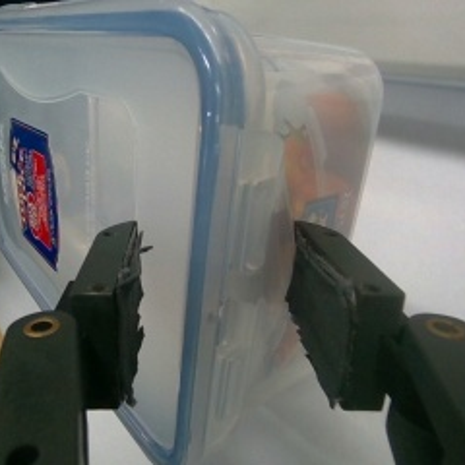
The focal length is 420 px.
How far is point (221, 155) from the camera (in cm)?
8.2
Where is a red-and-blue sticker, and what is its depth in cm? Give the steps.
Position in the image: (33, 190)
Edges: (25, 125), (45, 261)
Apparent span = √((45 − 25)² + (261 − 125)²) = 137 px
Actual span ≈ 7.0 cm
Depth = focal length × actual span ÷ apparent span = 420 × 7.0 ÷ 137 = 21.5 cm
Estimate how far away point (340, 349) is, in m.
0.075
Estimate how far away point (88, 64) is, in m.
0.137
